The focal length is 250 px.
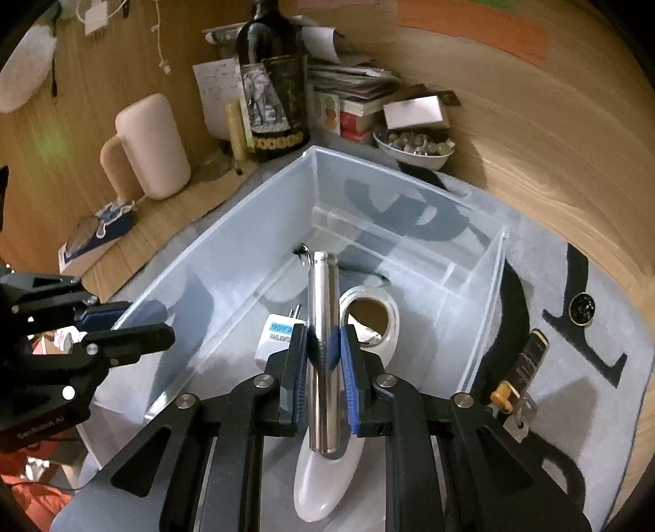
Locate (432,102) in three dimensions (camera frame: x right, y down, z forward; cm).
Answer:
(13.0, -19.5, 22.2)

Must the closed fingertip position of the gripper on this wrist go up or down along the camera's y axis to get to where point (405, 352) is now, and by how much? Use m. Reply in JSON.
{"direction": "down", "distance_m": 0.020}

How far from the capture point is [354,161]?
174 millimetres

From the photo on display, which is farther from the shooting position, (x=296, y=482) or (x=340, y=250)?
(x=340, y=250)

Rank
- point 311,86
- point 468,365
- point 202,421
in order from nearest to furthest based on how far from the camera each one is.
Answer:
1. point 202,421
2. point 468,365
3. point 311,86

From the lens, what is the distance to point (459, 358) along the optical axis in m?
0.157

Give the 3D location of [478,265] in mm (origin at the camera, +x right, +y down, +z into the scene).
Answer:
(121, -4, 165)

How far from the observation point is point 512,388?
0.128 meters

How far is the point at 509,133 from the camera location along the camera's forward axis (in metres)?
0.225

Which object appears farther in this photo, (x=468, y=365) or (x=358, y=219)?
(x=358, y=219)

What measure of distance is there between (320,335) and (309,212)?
138 mm

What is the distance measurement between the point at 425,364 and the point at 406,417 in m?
0.110

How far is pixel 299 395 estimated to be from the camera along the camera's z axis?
75 millimetres

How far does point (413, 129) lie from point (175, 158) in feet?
1.056

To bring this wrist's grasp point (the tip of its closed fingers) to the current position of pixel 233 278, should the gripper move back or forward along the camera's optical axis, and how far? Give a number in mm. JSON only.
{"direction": "forward", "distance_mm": 46}

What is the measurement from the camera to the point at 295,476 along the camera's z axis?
0.384 ft

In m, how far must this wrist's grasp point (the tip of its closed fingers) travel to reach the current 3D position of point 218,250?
0.085

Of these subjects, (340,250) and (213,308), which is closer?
(213,308)

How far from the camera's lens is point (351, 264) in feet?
0.692

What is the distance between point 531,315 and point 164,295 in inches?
11.33

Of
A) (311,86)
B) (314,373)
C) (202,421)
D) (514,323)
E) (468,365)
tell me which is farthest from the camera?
(311,86)

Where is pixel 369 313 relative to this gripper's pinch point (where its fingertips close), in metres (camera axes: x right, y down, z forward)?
(0.028, -0.012, 0.015)

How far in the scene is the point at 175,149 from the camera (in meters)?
0.281

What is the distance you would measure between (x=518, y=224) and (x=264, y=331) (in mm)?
302

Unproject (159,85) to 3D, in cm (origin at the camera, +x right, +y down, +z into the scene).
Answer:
(-23.7, -27.5, 23.7)

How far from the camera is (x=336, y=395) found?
0.108 metres

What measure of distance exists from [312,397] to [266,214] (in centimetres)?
12.6
